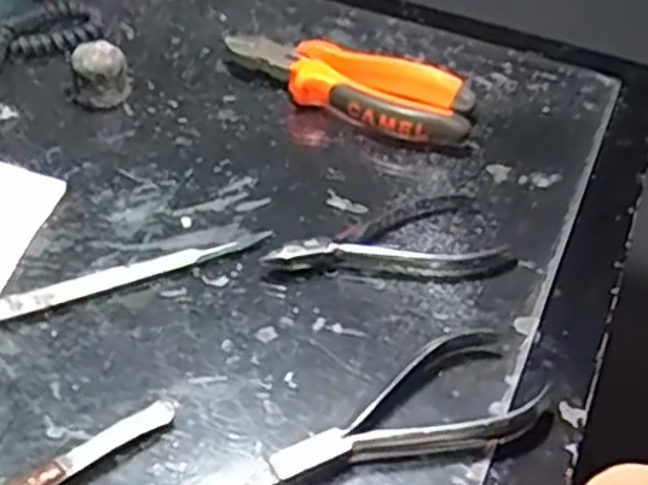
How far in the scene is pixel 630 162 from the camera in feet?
1.608

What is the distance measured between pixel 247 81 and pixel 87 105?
0.095m

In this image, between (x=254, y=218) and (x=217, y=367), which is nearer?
(x=217, y=367)

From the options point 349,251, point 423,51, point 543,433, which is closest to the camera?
point 543,433

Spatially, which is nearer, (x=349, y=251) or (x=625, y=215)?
(x=349, y=251)

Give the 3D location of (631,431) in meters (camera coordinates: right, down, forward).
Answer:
(0.357, 0.220, 0.992)

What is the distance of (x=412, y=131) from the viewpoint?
0.469 meters

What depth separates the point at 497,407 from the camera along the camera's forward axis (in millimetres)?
347

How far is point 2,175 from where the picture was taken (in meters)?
0.417

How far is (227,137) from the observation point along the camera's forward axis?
0.473 metres

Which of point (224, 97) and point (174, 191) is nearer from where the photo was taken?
point (174, 191)

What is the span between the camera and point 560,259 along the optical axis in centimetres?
41.8

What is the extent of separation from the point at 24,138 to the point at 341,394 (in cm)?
23.5

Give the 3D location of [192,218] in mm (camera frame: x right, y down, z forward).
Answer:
(-65, -12, 419)

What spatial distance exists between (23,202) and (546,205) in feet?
0.867

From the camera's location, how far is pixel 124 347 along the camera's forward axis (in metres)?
0.358

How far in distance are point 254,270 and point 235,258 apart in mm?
14

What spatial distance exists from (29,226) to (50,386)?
0.311ft

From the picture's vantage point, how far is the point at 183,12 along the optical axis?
581mm

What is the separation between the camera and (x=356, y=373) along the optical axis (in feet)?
1.169

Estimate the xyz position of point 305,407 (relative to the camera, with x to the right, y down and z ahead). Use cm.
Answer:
(-0.7, 6.6, 34.1)

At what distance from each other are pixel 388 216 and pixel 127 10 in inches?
10.46

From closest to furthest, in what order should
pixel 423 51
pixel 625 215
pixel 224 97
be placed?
1. pixel 625 215
2. pixel 224 97
3. pixel 423 51
